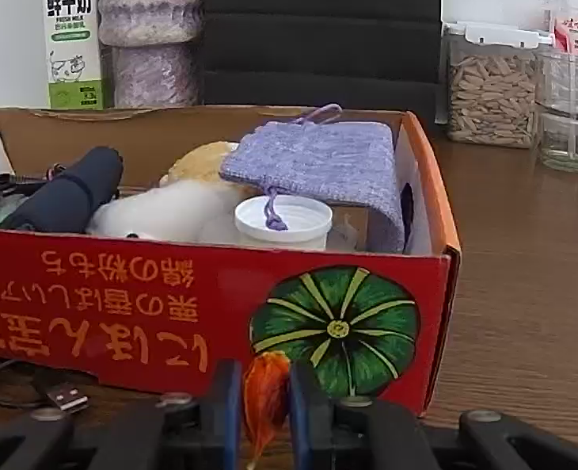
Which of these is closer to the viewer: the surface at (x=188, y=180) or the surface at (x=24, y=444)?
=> the surface at (x=24, y=444)
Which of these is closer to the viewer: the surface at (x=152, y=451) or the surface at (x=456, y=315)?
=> the surface at (x=152, y=451)
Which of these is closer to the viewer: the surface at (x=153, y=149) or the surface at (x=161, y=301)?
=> the surface at (x=161, y=301)
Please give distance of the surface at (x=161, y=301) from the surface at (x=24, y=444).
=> 13.1 centimeters
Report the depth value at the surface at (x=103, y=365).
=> 22.4 centimeters
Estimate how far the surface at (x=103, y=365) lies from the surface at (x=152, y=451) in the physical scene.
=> 15.8 centimeters
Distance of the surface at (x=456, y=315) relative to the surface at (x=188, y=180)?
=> 15.7 centimeters
